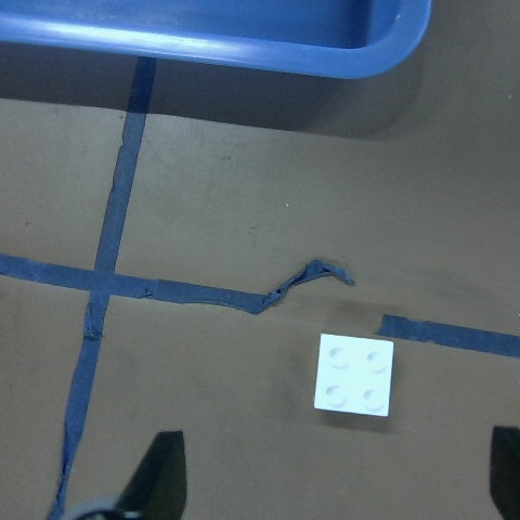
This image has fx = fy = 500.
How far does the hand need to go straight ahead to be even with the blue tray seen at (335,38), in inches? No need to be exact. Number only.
5

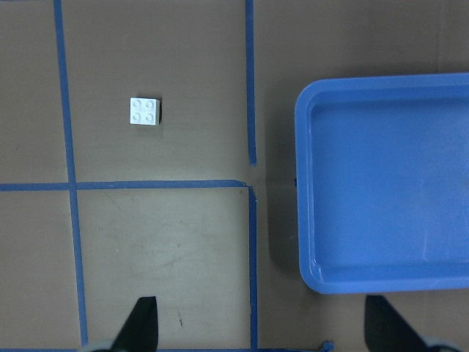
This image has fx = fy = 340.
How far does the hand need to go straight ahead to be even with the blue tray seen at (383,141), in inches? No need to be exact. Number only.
11

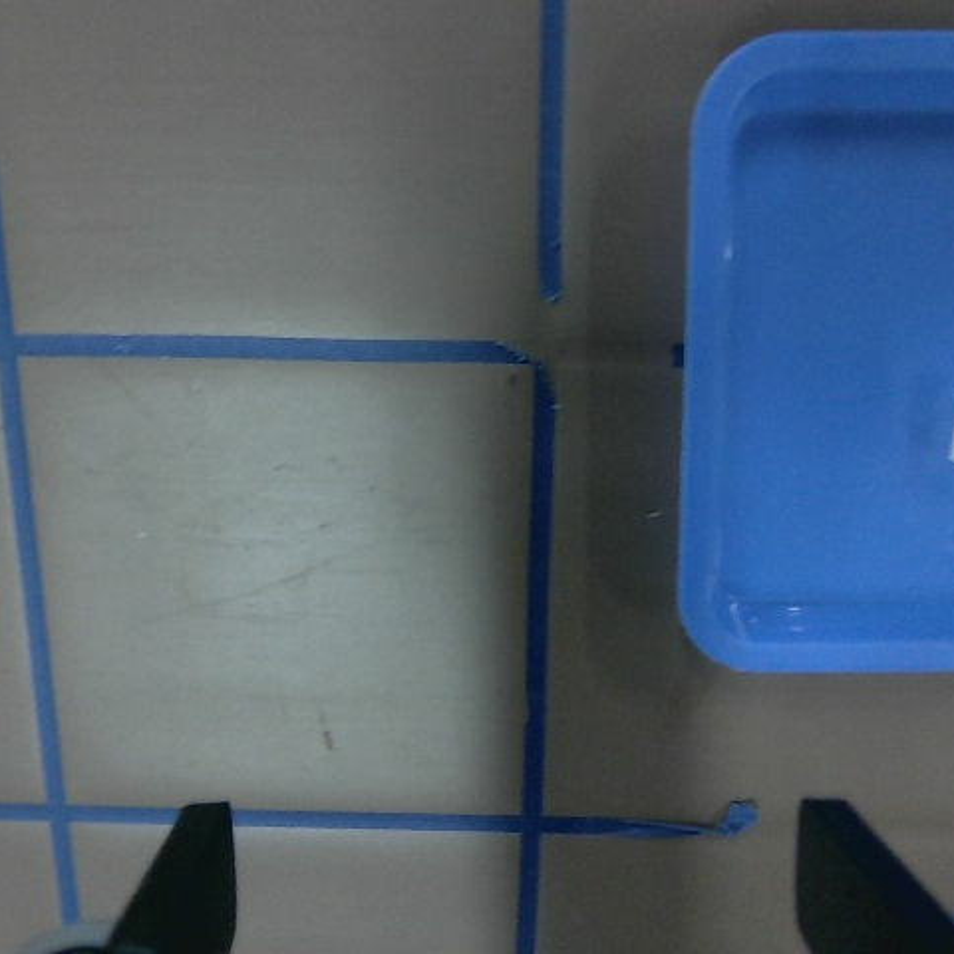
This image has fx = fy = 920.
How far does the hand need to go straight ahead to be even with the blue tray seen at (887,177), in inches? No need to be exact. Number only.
10

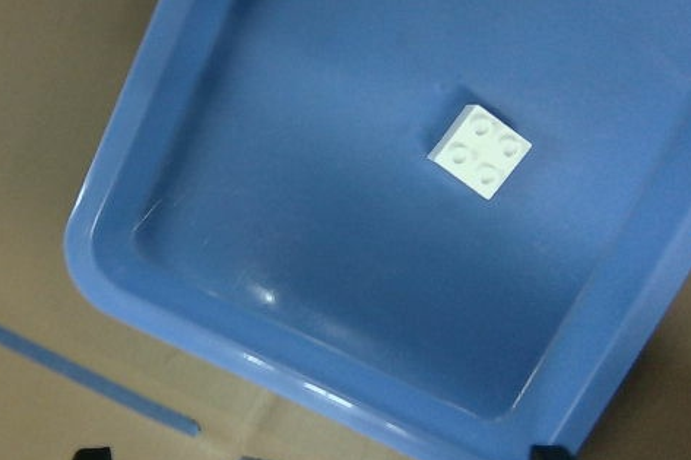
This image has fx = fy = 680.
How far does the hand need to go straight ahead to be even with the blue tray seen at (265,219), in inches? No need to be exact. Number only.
7

